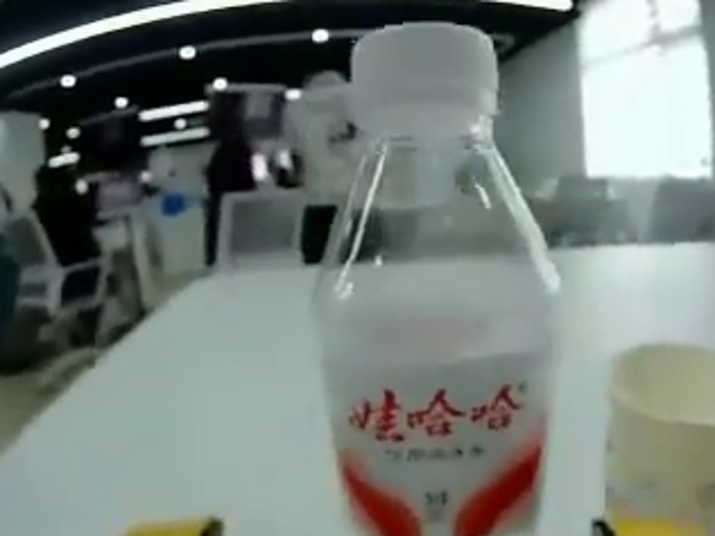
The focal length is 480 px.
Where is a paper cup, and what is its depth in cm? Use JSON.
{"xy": [693, 462], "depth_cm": 11.5}
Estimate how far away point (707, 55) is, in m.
2.372
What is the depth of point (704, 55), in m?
2.394
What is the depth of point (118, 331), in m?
2.789
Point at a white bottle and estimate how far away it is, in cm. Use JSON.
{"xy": [437, 277], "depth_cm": 8.6}
